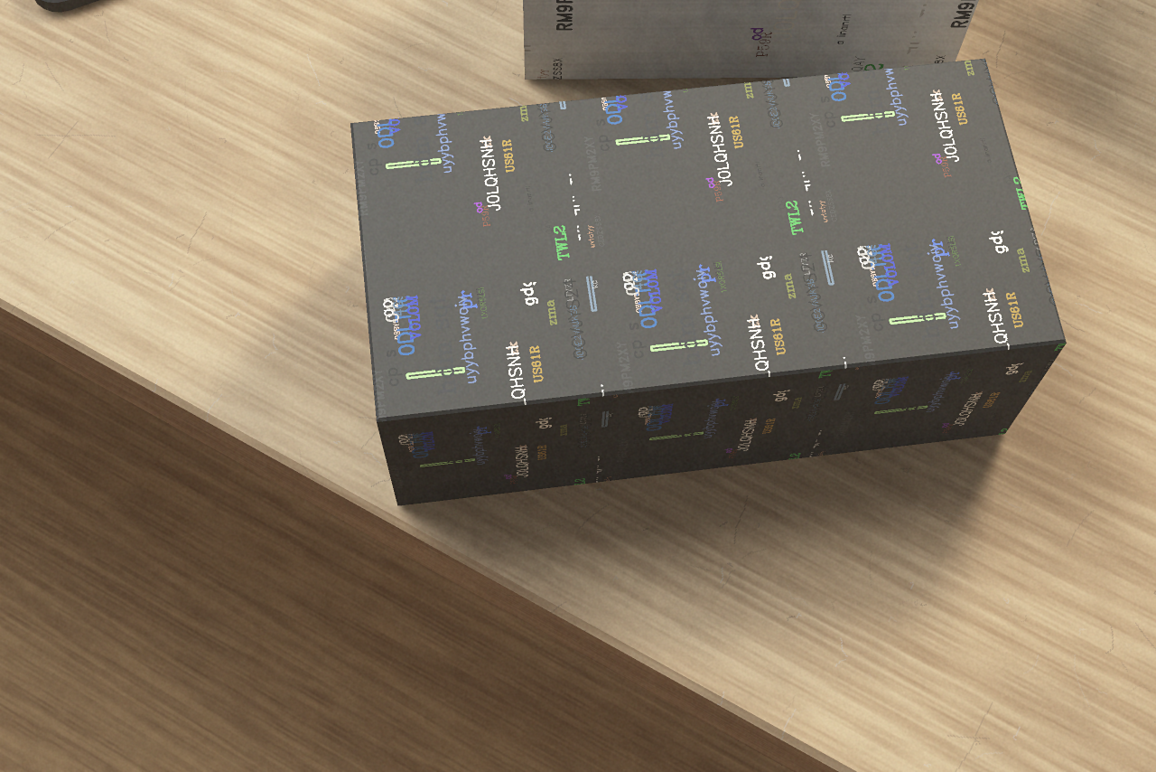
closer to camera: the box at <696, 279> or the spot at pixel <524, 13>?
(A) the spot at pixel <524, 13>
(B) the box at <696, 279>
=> B
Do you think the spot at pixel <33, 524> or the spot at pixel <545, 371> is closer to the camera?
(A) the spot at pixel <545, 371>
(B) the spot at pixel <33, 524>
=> A
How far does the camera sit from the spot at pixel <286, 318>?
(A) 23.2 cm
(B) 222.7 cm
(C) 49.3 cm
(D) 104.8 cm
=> C
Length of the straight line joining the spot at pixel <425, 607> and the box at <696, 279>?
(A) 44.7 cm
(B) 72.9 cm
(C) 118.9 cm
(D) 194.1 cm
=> B
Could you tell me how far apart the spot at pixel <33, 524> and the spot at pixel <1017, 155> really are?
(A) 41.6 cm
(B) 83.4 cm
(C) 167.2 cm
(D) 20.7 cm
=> B
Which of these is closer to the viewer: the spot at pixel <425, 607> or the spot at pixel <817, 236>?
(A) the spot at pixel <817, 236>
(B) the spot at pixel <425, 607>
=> A
